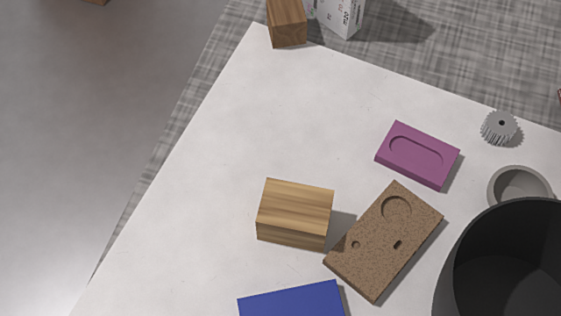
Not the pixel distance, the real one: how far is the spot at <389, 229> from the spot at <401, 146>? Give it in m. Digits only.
0.085
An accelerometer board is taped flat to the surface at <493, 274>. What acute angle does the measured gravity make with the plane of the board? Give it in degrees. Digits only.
90
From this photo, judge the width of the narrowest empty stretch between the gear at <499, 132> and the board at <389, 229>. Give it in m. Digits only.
0.093
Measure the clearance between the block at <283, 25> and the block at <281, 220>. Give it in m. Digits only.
0.165
